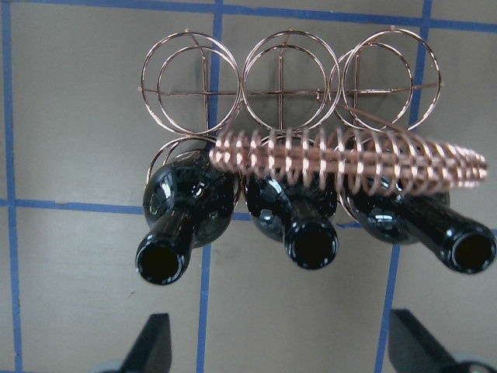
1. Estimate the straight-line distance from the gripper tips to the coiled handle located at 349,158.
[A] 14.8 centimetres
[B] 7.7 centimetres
[B] 7.7 centimetres
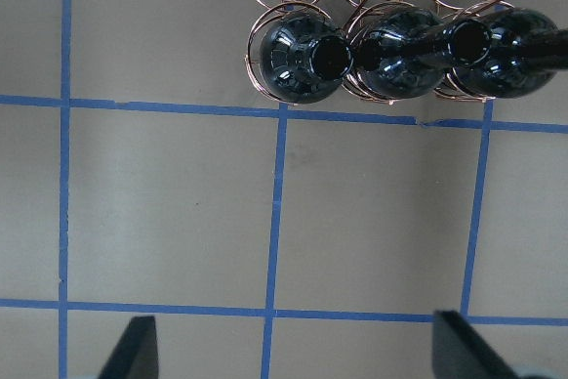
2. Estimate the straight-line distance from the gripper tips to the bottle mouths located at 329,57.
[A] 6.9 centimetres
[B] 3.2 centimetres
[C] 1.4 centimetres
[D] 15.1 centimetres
[D] 15.1 centimetres
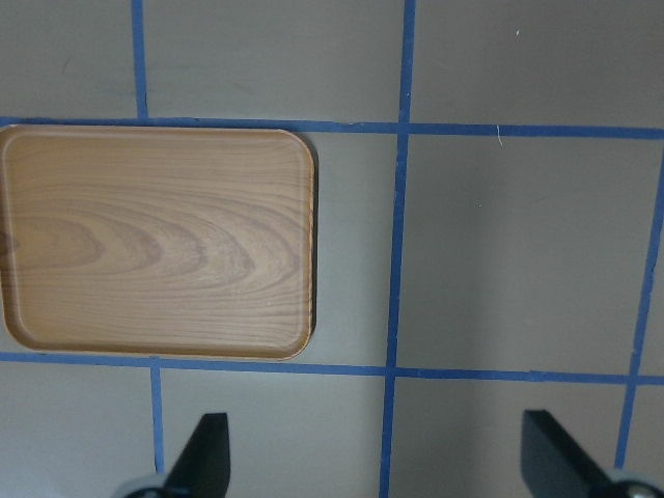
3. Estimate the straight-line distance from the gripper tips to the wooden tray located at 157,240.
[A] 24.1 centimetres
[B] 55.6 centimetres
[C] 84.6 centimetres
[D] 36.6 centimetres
[D] 36.6 centimetres
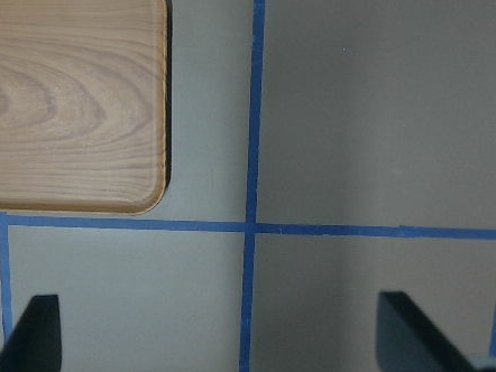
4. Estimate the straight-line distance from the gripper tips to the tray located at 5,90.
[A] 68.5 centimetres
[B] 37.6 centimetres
[B] 37.6 centimetres
